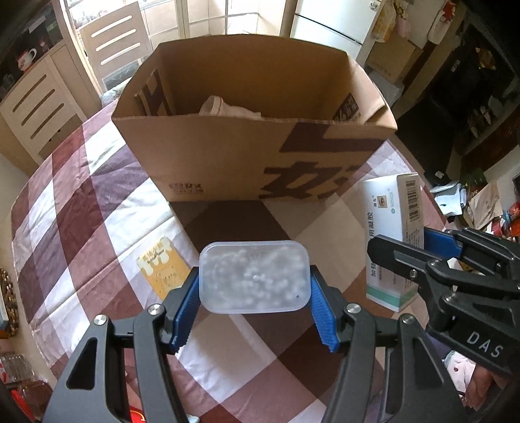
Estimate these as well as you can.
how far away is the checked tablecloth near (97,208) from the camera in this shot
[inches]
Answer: 10
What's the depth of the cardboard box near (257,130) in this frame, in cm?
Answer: 12
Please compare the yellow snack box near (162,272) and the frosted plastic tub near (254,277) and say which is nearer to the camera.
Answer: frosted plastic tub
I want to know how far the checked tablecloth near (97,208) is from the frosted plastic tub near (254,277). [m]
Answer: 0.29
